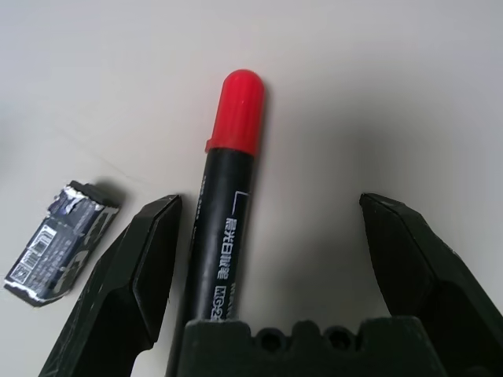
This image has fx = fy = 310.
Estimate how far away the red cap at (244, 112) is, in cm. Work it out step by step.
Physical size ≈ 1.7 cm
Endpoints: (217, 109), (261, 115)
Apparent size = √((261 - 217)² + (115 - 109)²) = 44 px
Depth = focal length × physical size / apparent size = 310 × 1.7 / 44 = 12.0 cm
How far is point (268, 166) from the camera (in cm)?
12.7
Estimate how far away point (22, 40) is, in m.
0.128
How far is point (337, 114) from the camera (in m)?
0.128
